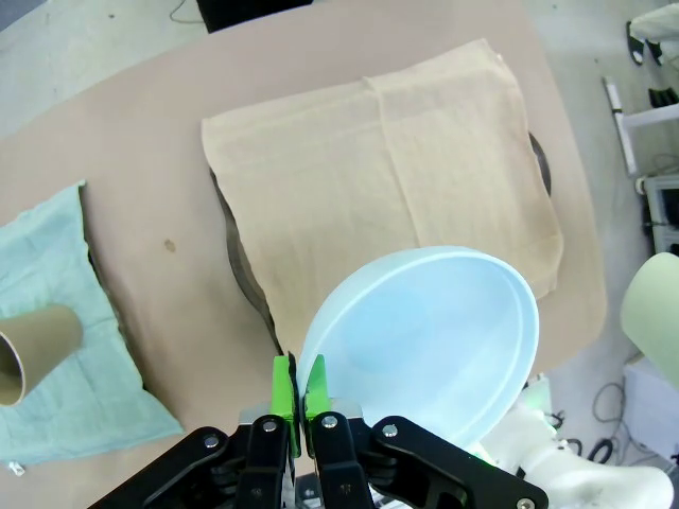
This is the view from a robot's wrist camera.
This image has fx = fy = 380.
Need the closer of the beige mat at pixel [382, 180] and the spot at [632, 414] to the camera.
beige mat at pixel [382, 180]
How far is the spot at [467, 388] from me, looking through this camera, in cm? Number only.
17.2
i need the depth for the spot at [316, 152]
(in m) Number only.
0.434
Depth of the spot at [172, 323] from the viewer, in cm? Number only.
44.5
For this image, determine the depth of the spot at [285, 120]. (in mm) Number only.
416
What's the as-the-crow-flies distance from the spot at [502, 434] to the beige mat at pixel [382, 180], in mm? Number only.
514
